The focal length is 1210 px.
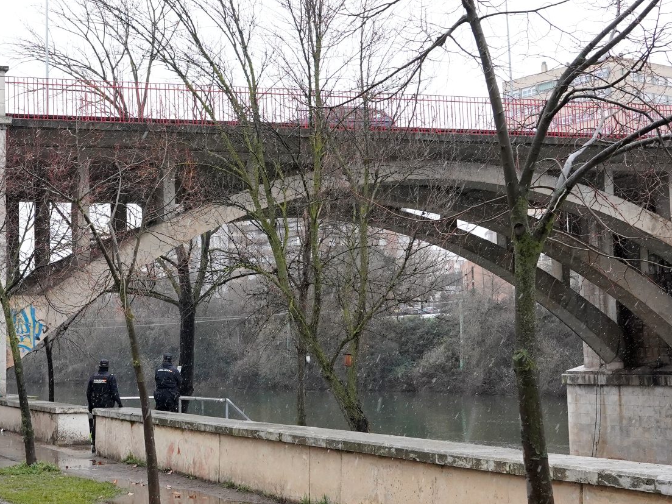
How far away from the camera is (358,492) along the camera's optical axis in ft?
40.3

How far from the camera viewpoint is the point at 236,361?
235 ft

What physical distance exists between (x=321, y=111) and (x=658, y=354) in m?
27.9

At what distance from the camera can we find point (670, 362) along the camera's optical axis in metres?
43.3

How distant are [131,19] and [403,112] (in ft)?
21.4

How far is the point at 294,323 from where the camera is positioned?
2190 centimetres

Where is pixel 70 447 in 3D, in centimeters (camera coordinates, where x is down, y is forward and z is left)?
(352, 2150, 477)

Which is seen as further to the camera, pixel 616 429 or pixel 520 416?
pixel 616 429

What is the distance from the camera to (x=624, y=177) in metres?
36.0

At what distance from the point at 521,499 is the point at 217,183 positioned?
1982 cm

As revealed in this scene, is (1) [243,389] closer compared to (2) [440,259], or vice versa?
(2) [440,259]

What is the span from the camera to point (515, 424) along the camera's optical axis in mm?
48498

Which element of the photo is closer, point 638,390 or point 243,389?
point 638,390

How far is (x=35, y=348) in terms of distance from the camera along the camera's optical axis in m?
29.0

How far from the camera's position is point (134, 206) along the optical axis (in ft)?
98.3

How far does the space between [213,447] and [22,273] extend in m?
8.94

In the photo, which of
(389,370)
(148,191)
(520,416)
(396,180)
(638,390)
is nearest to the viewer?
(520,416)

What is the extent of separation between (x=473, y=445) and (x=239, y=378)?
6277cm

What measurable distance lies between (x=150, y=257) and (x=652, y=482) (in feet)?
73.3

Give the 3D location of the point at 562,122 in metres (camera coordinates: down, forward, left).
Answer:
(-2.60, 25.22, -4.41)

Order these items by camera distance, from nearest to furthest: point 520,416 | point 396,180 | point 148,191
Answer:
point 520,416
point 396,180
point 148,191

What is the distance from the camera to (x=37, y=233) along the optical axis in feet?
90.2

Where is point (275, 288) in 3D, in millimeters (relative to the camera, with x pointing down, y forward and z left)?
(820, 27475, 1401)
